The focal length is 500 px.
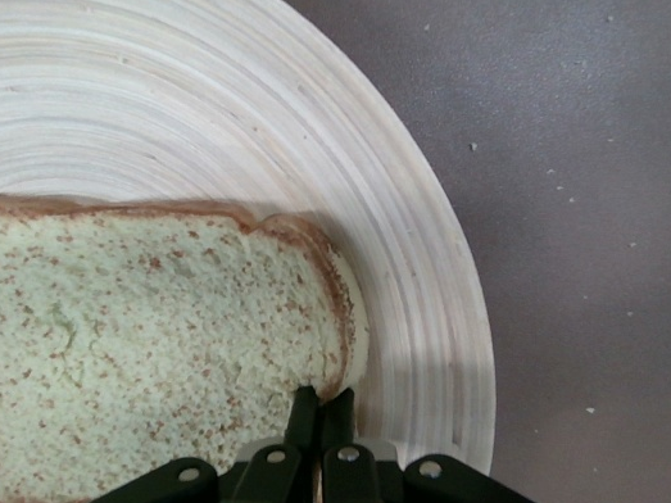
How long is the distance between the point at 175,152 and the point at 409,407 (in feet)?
0.36

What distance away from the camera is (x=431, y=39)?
0.547ft

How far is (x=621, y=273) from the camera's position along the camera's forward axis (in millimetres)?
170

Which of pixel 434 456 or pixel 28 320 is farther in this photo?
pixel 28 320

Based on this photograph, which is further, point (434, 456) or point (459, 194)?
point (459, 194)

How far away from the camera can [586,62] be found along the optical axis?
6.33 inches

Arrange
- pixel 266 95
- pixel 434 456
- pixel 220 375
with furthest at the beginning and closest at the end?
pixel 220 375 → pixel 266 95 → pixel 434 456

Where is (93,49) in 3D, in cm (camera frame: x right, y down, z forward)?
(-7.5, -6.3, 15.4)

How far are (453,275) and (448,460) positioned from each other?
48mm

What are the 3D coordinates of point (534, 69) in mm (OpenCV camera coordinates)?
(68, -62, 163)

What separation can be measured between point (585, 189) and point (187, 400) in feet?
0.50

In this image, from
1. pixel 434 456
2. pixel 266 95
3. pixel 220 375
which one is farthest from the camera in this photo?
pixel 220 375

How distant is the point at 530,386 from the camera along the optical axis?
0.596 ft

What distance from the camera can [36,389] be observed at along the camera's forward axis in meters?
0.18

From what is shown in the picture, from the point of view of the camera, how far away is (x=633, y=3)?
15.6 cm

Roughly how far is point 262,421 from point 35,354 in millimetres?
81

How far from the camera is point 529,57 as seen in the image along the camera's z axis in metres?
0.16

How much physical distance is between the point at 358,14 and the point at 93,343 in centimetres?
14.3

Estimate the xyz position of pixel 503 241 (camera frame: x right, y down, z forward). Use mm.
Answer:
(60, -3, 174)

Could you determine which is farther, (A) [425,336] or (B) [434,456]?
(A) [425,336]

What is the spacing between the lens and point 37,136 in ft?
0.56

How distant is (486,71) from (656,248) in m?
0.09

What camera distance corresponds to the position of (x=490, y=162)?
170 mm
